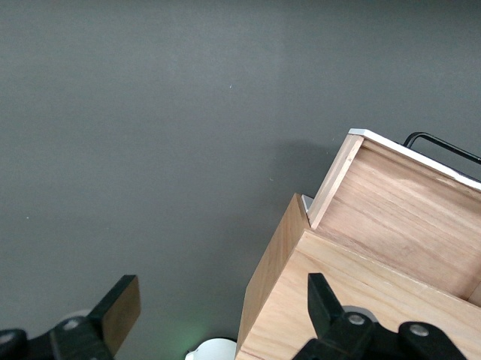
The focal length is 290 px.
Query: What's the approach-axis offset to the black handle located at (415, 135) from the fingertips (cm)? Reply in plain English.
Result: The approach-axis offset between the TCP and the black handle located at (415, 135) is 26.9 cm.
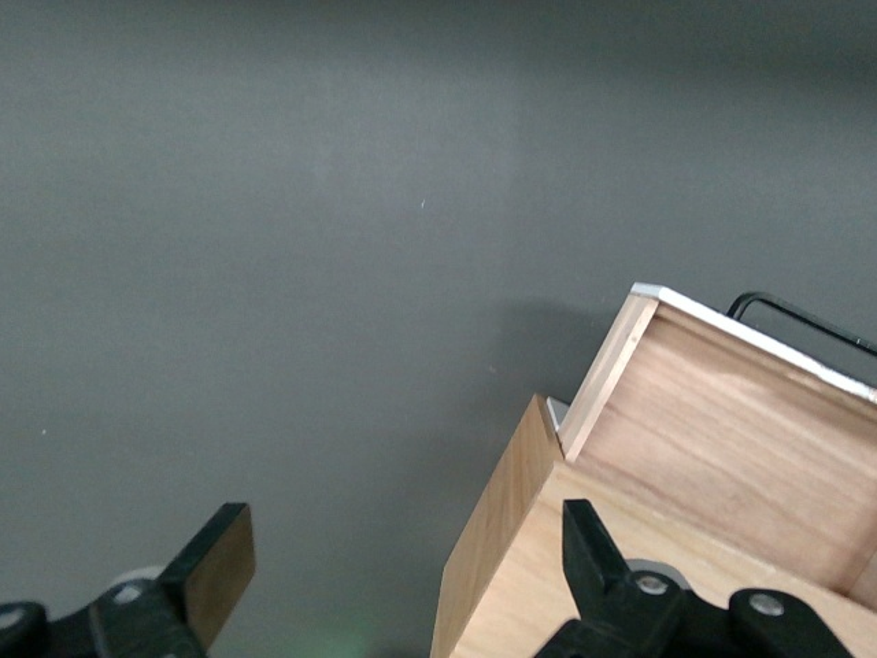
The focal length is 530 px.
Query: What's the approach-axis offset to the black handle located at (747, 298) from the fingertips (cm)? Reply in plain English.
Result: The approach-axis offset between the TCP and the black handle located at (747, 298) is 28.4 cm.
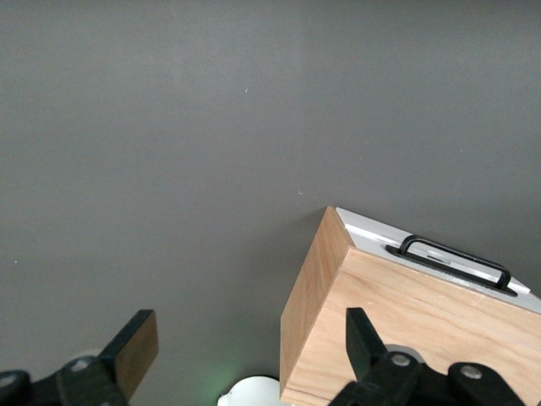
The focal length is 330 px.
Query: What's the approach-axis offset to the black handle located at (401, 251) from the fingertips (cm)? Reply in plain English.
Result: The approach-axis offset between the TCP and the black handle located at (401, 251) is 29.8 cm.
